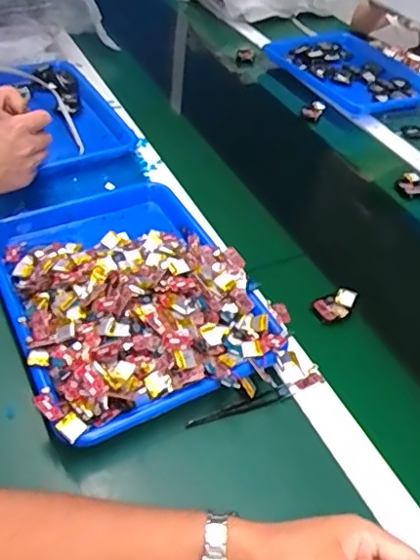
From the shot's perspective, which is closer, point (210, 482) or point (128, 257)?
point (210, 482)

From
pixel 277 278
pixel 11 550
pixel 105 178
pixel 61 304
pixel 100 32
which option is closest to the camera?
pixel 11 550

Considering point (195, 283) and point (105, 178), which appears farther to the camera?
point (105, 178)

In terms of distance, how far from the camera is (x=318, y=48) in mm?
1111

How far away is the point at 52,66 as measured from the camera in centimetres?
96.0

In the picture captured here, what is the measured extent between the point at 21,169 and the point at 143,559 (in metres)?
0.432

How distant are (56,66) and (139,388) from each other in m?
0.692

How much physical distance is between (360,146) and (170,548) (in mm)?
863

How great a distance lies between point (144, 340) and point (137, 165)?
0.381m

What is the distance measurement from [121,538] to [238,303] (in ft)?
0.886

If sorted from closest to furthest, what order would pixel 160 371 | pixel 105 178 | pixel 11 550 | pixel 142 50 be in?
1. pixel 11 550
2. pixel 160 371
3. pixel 105 178
4. pixel 142 50

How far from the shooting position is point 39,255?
64.4 cm

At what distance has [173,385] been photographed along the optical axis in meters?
0.520

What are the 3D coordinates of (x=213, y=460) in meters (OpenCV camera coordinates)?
(0.003, 0.177, 0.551)

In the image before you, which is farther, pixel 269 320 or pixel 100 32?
pixel 100 32

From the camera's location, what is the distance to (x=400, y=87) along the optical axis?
1.046m

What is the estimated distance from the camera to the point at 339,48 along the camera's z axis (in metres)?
1.122

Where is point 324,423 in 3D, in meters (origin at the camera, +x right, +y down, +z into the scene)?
(0.115, 0.144, 0.561)

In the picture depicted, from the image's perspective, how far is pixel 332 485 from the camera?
22.27 inches

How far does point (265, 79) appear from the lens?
1149 mm

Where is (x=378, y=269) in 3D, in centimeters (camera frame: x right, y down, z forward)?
(38.8, -2.4, 126.1)

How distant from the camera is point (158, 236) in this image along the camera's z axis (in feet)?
2.274

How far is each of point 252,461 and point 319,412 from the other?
8.4 cm
